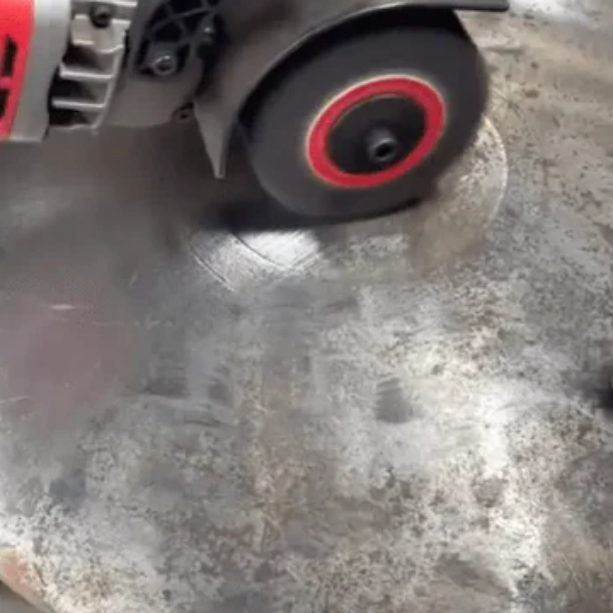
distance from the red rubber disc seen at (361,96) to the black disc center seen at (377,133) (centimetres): 2.5
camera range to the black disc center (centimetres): 89.5
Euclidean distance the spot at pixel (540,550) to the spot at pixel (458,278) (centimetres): 14.6
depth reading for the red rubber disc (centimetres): 87.8
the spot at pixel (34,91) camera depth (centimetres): 88.5
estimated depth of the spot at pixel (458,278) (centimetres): 95.6
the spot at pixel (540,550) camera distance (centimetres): 89.1
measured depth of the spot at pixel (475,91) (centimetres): 90.2
